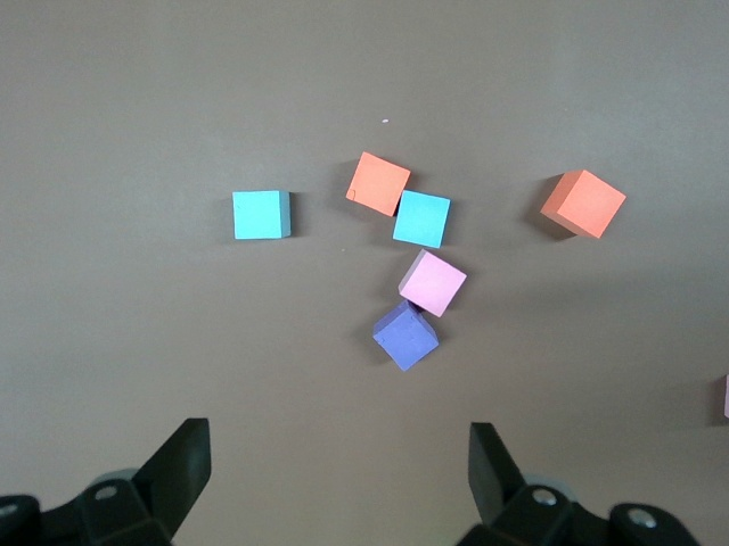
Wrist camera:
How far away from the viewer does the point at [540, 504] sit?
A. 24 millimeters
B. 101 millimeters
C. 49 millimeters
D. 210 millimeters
B. 101 millimeters
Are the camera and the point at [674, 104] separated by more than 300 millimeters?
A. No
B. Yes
B. Yes
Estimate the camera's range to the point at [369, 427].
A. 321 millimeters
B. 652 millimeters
B. 652 millimeters
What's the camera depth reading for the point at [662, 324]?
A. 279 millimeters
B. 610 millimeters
B. 610 millimeters
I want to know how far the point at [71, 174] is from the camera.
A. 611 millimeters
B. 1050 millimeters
A. 611 millimeters
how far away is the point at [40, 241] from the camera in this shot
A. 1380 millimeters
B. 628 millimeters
B. 628 millimeters
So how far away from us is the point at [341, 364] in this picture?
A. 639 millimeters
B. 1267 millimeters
A. 639 millimeters
